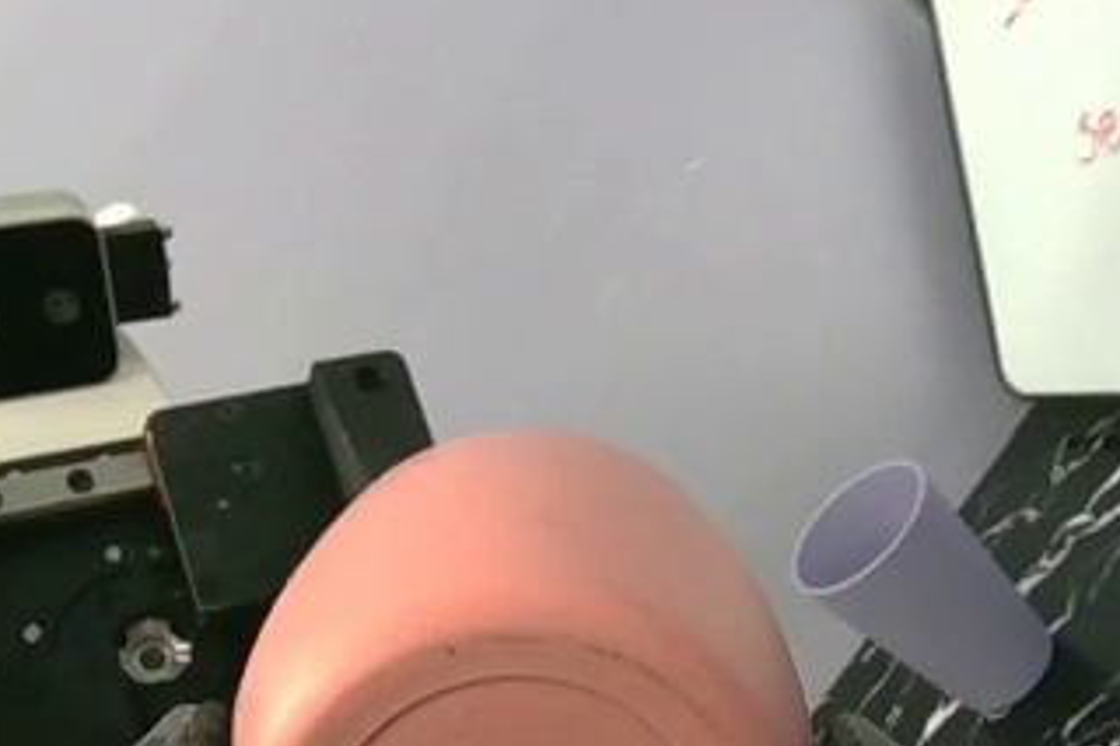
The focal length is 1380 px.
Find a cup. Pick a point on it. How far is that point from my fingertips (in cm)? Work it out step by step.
Where the fingertips would meet: at (536, 744), depth: about 14.9 cm
Cup: at (894, 565), depth: about 67.2 cm
Forward = object depth - fingertip depth = 67.2 - 14.9 = 52.3 cm
Right of the fingertips: about 16.9 cm
Down from the fingertips: about -1.9 cm
Straight-line distance = sqrt(forward^2 + right^2 + down^2) = sqrt(52.3^2 + 16.9^2 + (-1.9)^2) = 55.0 cm
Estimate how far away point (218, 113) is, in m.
0.733
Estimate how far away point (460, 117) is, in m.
0.777
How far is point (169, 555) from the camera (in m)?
0.304
